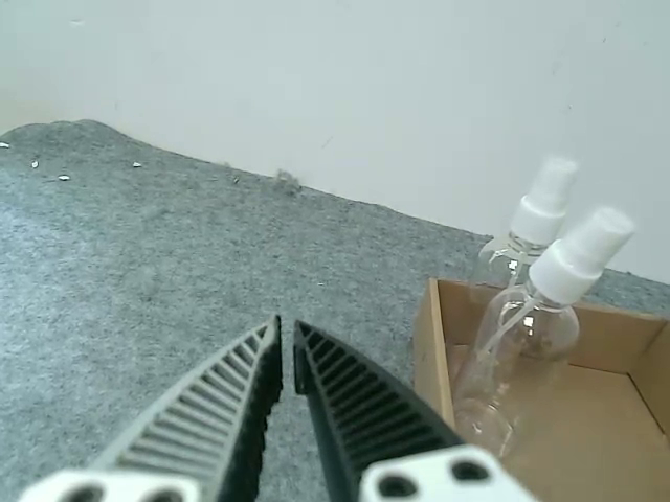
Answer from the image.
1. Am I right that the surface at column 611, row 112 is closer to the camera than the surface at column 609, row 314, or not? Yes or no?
no
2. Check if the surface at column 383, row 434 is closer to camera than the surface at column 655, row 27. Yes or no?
yes
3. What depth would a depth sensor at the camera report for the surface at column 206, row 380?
103 millimetres
